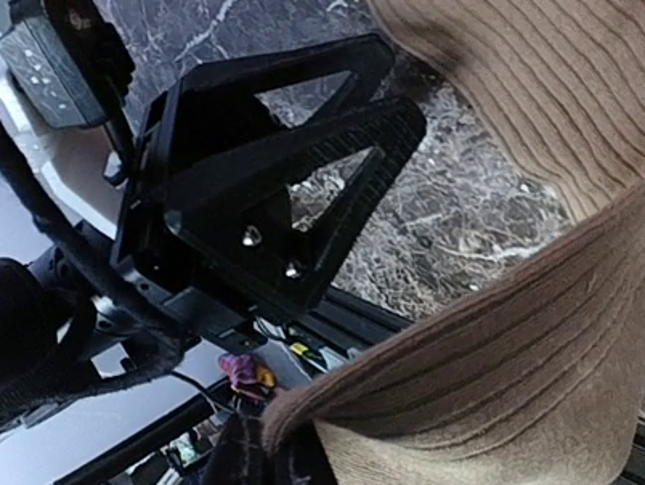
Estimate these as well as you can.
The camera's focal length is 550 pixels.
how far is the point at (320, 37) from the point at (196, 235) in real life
126 mm
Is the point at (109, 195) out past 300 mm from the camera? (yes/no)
No
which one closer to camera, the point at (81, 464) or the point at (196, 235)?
The point at (196, 235)
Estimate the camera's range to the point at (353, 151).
163 mm
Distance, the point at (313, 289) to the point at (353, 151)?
51 mm
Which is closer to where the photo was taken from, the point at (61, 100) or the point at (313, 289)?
The point at (61, 100)
